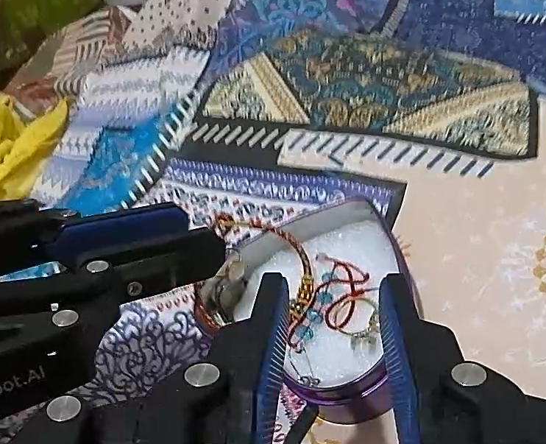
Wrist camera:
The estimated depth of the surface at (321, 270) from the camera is 212 mm.
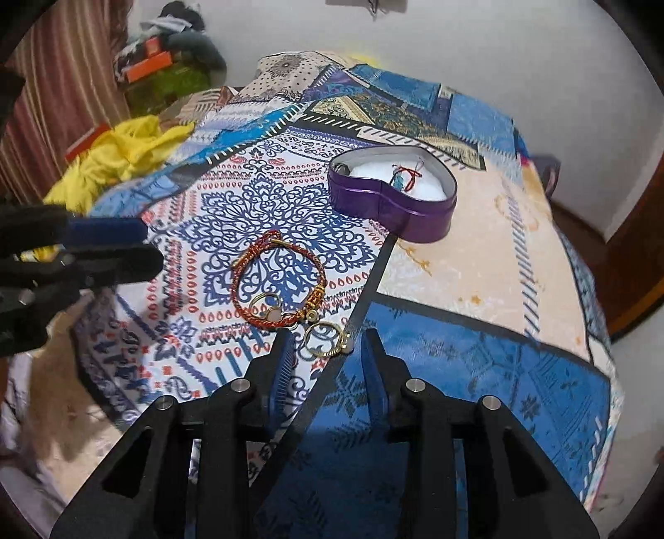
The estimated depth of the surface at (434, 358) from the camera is 112 mm.
